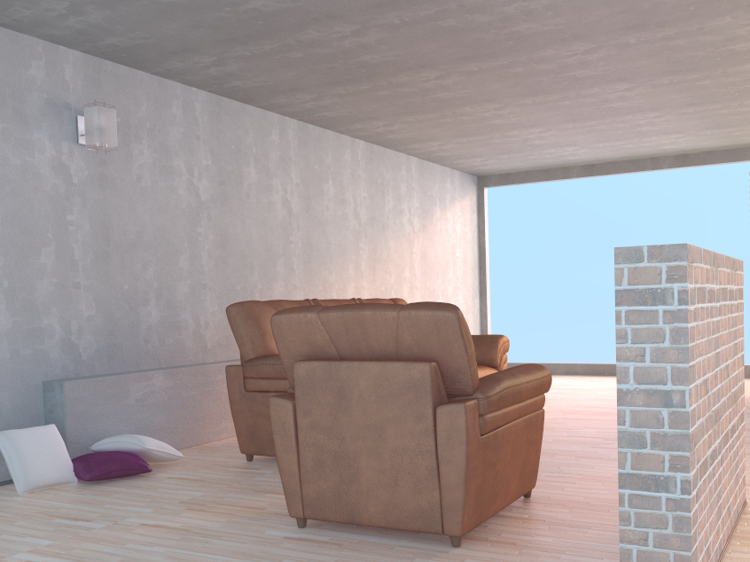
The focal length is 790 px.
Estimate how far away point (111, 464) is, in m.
4.292
